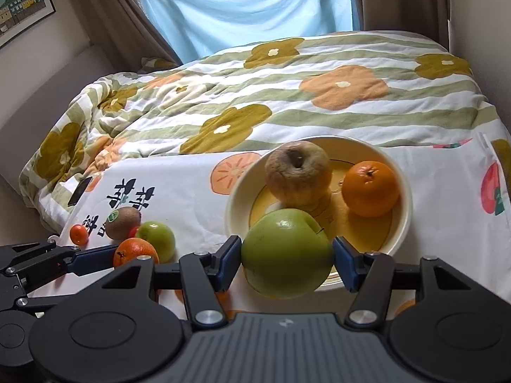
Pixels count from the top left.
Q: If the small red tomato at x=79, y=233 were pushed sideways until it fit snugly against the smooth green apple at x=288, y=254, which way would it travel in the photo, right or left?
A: right
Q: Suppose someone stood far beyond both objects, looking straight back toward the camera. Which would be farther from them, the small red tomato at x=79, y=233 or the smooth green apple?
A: the smooth green apple
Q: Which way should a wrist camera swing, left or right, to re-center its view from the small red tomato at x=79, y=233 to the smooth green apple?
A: right
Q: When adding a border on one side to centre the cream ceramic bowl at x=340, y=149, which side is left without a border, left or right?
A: left
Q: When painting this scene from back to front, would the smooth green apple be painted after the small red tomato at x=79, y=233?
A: yes
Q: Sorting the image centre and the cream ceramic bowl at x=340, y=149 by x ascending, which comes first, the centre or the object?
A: the centre
